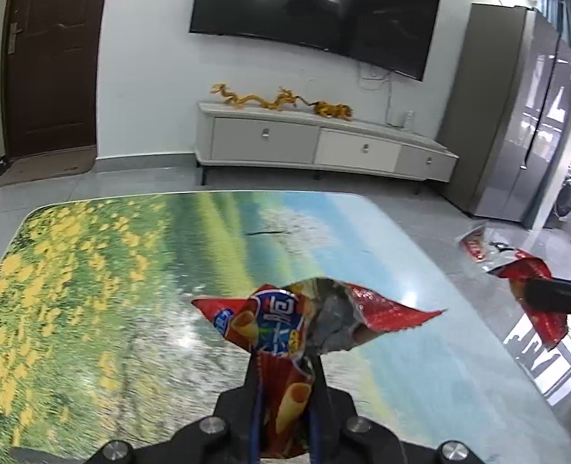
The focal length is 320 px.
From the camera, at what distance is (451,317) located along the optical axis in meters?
0.329

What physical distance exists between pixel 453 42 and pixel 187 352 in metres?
2.719

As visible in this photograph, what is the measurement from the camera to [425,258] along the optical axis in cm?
43.5

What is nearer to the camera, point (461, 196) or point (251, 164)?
point (251, 164)

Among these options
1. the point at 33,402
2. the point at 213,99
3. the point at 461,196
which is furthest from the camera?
the point at 461,196

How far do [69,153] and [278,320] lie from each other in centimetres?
246.8

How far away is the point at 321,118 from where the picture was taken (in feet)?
5.900

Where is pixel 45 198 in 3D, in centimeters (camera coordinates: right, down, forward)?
(-127.1, -23.2, 134.3)

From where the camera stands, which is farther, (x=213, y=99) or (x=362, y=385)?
(x=213, y=99)

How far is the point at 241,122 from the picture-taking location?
1558 mm

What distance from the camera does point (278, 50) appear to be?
1653 mm

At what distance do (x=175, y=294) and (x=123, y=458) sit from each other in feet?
0.811

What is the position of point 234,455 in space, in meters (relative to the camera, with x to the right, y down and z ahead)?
(-0.013, 0.055, 0.065)

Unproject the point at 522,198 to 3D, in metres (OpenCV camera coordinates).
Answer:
(2.050, -0.377, 2.202)

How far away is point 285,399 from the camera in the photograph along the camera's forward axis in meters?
0.089

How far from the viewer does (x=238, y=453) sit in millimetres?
65

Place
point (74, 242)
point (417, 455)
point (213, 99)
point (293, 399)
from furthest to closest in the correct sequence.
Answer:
point (213, 99) > point (74, 242) > point (293, 399) > point (417, 455)

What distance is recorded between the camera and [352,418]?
0.245 feet

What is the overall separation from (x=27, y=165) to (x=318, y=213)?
90.28 inches

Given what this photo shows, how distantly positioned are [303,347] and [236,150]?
5.325 feet

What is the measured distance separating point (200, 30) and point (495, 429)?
1854mm

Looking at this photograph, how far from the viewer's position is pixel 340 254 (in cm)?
40.1

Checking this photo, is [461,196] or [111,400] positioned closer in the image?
[111,400]
